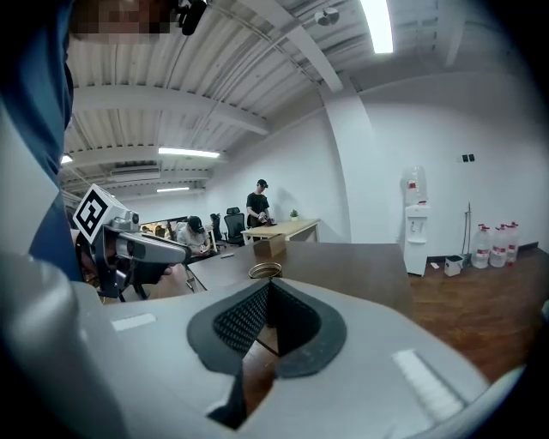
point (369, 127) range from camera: 120.3 cm
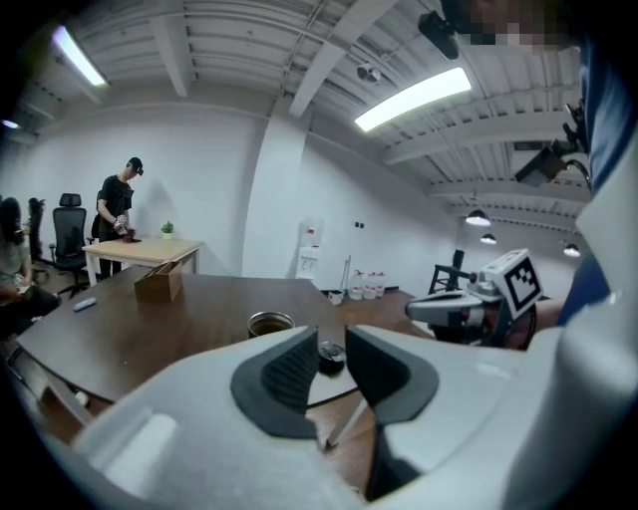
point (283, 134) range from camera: 155.9 cm
